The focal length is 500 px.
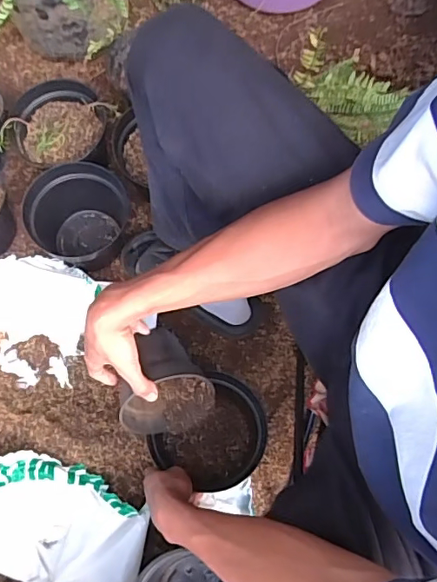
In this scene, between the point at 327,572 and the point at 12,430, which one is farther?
the point at 12,430

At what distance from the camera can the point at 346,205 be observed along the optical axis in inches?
16.71

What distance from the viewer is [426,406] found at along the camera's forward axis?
0.38m

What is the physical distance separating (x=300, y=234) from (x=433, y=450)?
20.3cm

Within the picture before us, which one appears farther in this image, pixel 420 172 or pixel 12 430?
pixel 12 430

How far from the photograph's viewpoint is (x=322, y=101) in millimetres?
792

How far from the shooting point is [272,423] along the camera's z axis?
0.81 meters

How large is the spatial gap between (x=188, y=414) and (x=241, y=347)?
23.5 centimetres

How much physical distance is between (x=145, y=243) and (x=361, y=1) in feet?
2.29

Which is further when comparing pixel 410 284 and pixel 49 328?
pixel 49 328

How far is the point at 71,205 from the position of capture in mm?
905

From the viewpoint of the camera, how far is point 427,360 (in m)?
0.38

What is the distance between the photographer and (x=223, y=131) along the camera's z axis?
1.538ft

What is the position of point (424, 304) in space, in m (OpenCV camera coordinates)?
(0.148, 0.011, 0.366)

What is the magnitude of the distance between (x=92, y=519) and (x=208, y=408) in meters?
0.25

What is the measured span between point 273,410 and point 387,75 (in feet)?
2.32

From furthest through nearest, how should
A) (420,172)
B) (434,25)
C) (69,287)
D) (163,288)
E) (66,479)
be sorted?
(434,25)
(69,287)
(66,479)
(163,288)
(420,172)

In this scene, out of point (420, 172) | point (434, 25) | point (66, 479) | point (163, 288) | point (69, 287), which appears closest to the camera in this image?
point (420, 172)

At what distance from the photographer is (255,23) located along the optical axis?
1.09 metres

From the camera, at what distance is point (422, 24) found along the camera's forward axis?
107.1 centimetres

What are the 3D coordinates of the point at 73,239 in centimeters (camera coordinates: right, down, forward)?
(-26.9, -9.4, 91.6)

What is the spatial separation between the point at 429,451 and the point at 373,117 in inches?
21.38

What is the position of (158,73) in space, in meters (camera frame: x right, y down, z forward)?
(-0.055, -0.196, 0.465)
